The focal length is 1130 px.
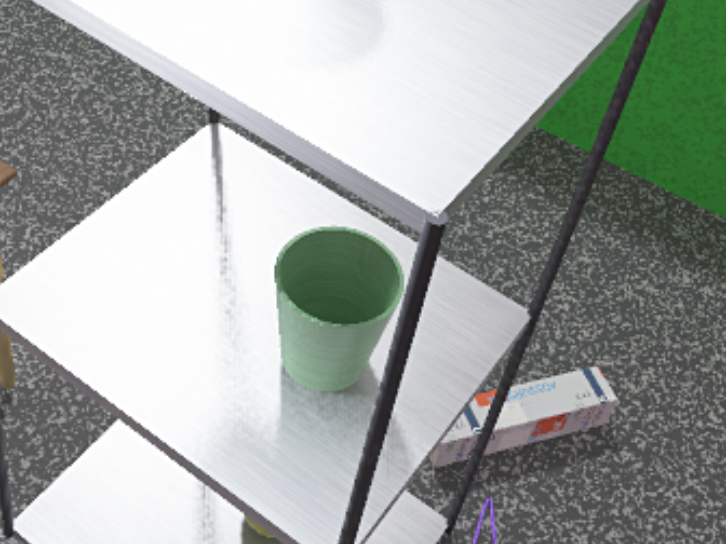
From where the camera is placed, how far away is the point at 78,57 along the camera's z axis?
140.3 cm

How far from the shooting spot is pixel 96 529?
1.000m

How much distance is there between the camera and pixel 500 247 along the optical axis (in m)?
1.299

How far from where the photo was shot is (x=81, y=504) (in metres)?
1.013

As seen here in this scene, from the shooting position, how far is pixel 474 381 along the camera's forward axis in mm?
780

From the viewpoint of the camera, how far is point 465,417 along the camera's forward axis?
1.092 metres

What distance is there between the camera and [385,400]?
539 mm
